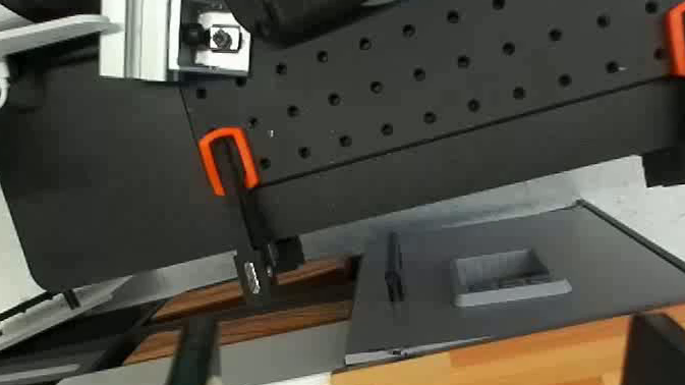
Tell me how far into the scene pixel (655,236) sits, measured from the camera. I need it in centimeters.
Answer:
roughly 114.2 cm
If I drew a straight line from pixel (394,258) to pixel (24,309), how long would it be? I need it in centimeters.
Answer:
roughly 60.2 cm
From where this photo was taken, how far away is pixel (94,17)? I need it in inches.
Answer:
roughly 16.5 in
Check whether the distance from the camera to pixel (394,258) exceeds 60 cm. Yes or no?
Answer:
yes
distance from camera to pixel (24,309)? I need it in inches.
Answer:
roughly 44.4 in
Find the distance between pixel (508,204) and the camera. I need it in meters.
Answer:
roughly 1.153 m
